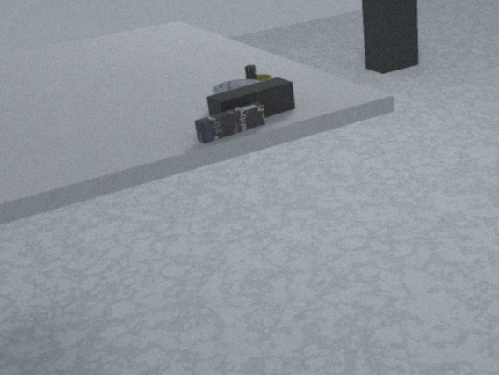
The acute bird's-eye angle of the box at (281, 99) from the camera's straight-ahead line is 63 deg.
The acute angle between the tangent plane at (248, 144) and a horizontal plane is 90 deg.
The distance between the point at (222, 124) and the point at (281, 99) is 5.2 inches.
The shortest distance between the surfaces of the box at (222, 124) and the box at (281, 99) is 0.3 inches.
